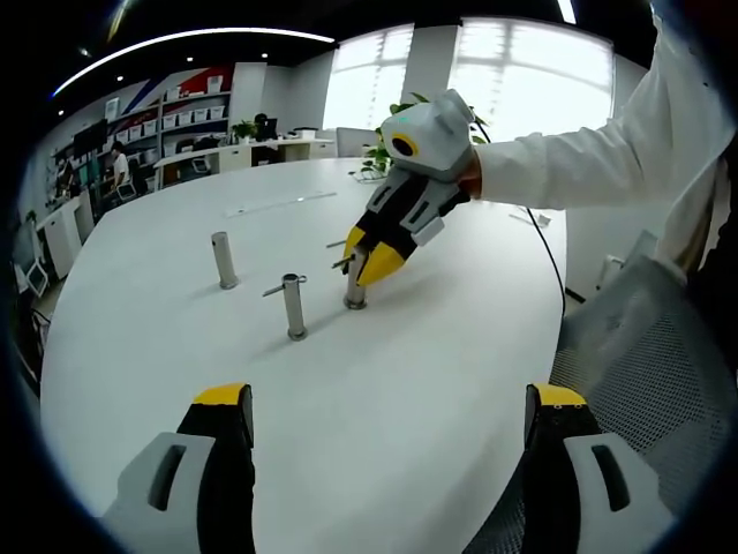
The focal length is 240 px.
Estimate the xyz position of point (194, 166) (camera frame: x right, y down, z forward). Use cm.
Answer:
(-321.9, -194.1, 284.2)

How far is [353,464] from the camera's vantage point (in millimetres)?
127

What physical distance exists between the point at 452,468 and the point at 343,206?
0.52m

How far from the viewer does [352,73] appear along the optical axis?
278.3 centimetres

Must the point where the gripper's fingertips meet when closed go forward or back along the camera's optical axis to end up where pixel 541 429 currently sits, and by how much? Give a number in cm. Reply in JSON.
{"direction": "back", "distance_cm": 5.3}

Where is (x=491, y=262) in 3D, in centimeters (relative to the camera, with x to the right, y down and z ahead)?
(19.1, -3.3, 40.2)

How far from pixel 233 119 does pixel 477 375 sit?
5565 millimetres

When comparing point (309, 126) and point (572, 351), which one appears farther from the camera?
point (309, 126)

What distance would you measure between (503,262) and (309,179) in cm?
63.4

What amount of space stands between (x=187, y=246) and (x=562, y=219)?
4.813 feet

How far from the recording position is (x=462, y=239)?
1.530 ft

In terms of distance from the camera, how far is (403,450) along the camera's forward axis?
0.459 ft

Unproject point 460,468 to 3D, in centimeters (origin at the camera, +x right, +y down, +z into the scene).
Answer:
(5.5, 13.3, 12.9)

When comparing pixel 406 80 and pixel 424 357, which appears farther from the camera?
pixel 406 80

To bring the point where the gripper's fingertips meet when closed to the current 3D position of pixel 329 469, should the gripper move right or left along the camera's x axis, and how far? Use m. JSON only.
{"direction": "left", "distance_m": 0.039}

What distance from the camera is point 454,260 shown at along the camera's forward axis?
0.38 metres

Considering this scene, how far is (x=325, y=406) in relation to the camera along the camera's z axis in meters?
0.16

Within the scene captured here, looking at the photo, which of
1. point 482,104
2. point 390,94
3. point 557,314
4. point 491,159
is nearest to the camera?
point 491,159

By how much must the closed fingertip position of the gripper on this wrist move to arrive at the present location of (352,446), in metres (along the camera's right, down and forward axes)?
(-0.025, 0.055, 0.023)

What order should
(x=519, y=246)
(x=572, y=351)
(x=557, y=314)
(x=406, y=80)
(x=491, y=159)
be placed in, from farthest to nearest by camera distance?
(x=406, y=80), (x=519, y=246), (x=557, y=314), (x=572, y=351), (x=491, y=159)

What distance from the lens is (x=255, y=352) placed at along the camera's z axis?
18.7 centimetres

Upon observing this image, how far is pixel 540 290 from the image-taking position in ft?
1.15

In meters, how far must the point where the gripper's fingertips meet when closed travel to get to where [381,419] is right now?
0.06

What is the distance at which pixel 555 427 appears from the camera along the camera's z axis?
0.06m

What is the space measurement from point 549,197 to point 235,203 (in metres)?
0.61

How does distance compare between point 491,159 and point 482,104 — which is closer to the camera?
point 491,159

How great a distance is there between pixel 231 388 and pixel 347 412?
100mm
